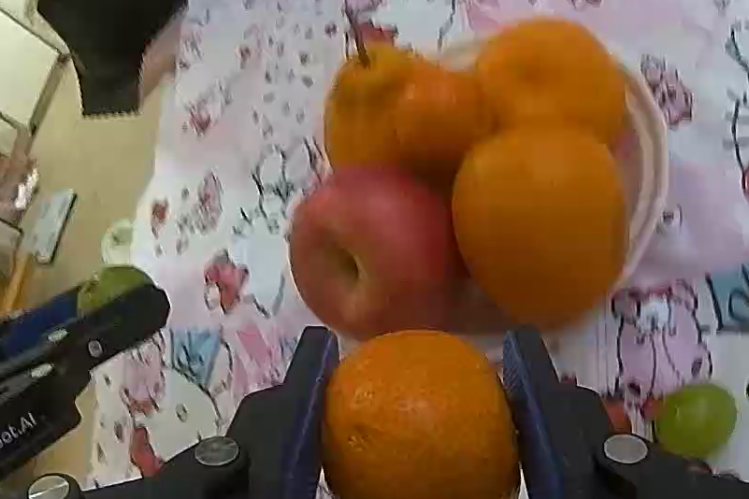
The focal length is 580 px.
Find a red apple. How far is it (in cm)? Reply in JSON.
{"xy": [373, 252], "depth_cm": 22.8}
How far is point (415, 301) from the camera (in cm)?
22.9
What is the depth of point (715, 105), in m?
0.271
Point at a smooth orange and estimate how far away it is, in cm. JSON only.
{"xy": [420, 438], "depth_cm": 8.7}
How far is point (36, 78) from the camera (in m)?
2.294
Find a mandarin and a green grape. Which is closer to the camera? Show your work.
Mandarin: pixel (544, 71), depth ≈ 25.5 cm
Green grape: pixel (695, 421), depth ≈ 19.3 cm
Compare the depths: 19.3 < 25.5
Closer to the camera: green grape
